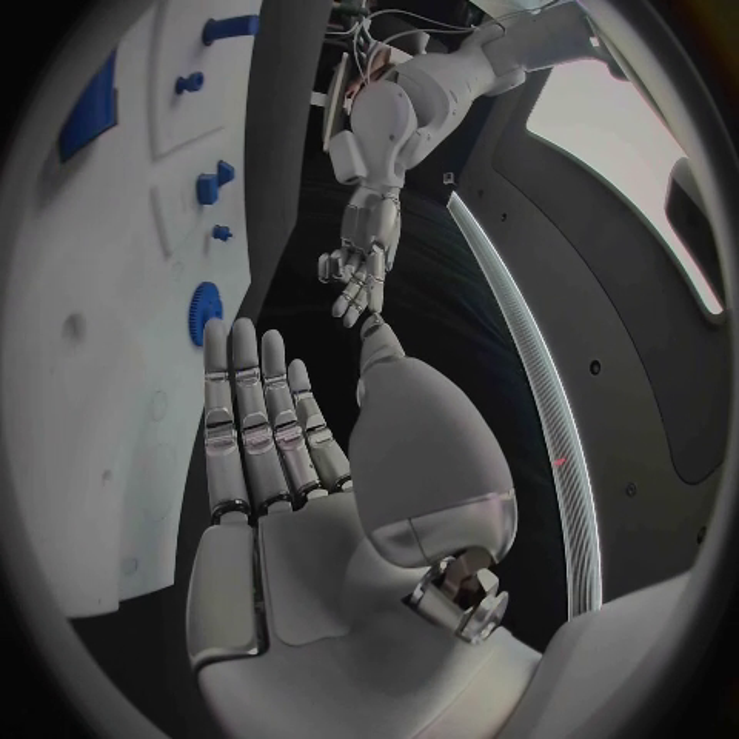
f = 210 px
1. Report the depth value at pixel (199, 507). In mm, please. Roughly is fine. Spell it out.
two hundred fourteen millimetres
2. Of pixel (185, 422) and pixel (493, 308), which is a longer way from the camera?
pixel (493, 308)
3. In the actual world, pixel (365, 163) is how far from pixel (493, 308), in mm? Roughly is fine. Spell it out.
one thousand seven hundred fourteen millimetres
